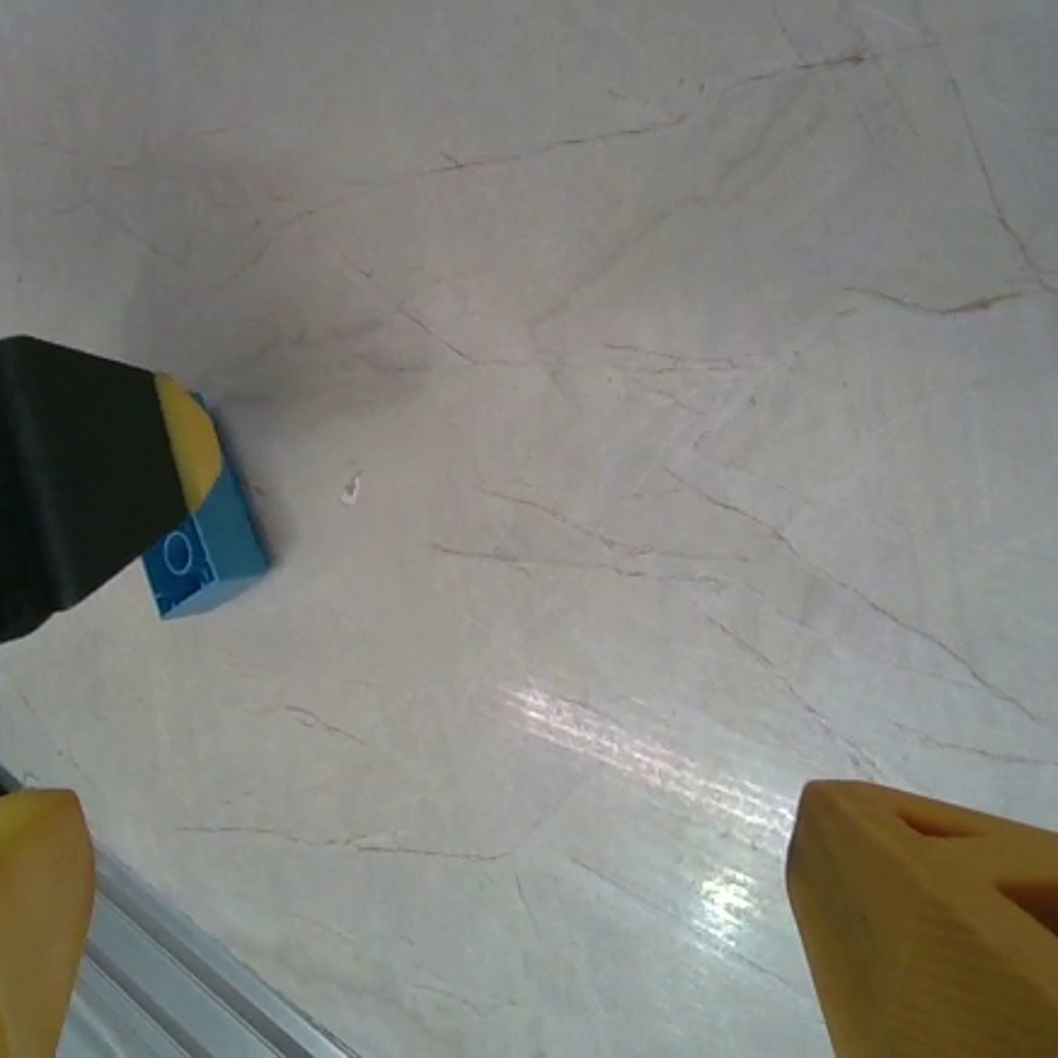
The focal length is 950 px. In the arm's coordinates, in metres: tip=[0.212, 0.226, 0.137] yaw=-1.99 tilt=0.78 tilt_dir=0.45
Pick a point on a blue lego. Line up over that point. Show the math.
Blue lego: at (209, 548)
Going straight down, the gripper lands at: (812, 656)
Error right in the image ≈ -0.163 m
Error up in the image ≈ 0.018 m
Image right, in the arm's axes = (cos(yaw), sin(yaw)) = (cos(-1.99), sin(-1.99)) = (-0.407, -0.913)
Image up, in the arm's axes = (-sin(yaw), cos(yaw)) = (0.913, -0.407)
Move = error right × image right + error up × image up = -0.163 × (-0.407, -0.913) + 0.018 × (0.913, -0.407) = (0.083, 0.141) m
Goal = tip + move = (0.212, 0.226) + (0.083, 0.141) = (0.295, 0.367) m
Length of the move = √(0.083² + 0.141²) = 0.164 m
Lined up already (within 0.02 m)? 0.164 ≥ 0.02, so no
